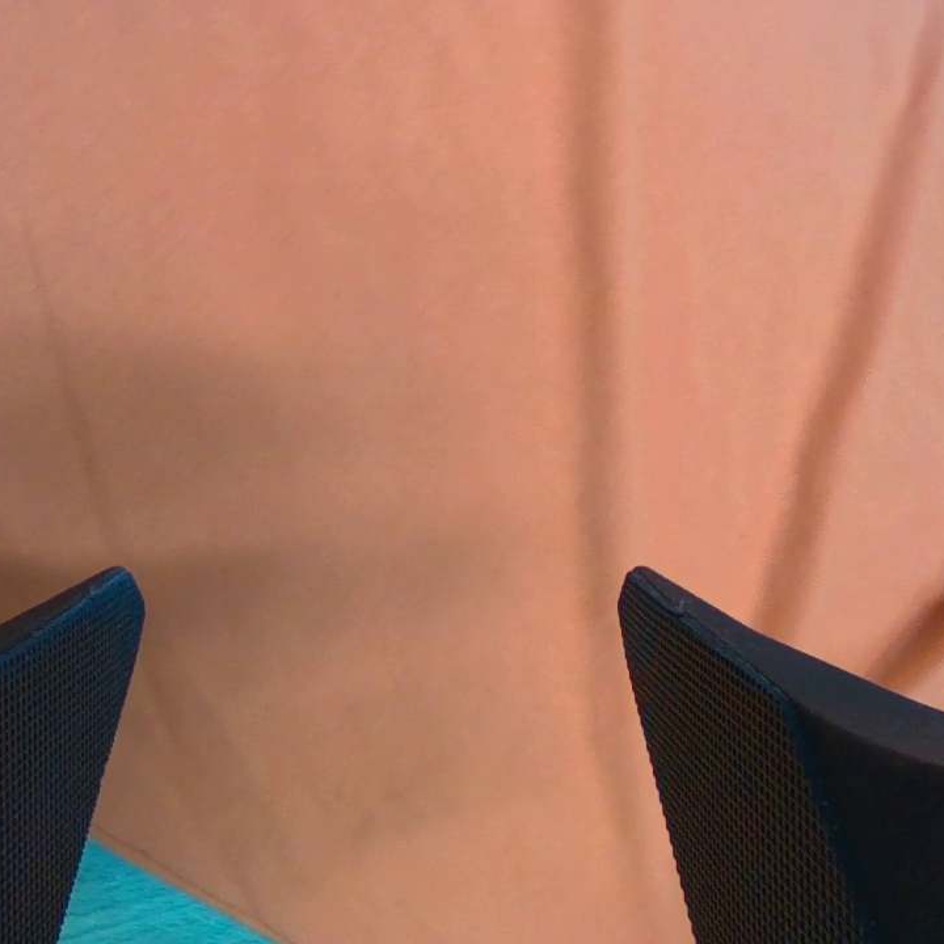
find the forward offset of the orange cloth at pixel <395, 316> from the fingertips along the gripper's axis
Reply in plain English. 82 millimetres ahead.
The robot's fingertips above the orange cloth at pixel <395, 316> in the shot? No.
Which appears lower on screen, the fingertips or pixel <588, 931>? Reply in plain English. In the photo, pixel <588, 931> appears lower than the fingertips.
